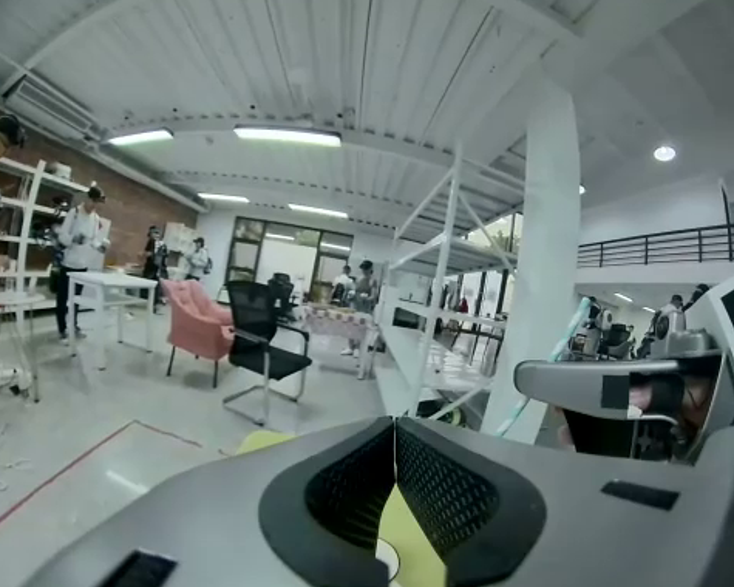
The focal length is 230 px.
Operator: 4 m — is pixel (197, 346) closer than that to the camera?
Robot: Yes.
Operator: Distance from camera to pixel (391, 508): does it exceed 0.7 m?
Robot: No.
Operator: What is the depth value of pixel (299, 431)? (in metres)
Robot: 1.54
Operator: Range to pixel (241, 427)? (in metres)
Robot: 1.43
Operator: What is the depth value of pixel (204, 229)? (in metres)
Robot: 5.12
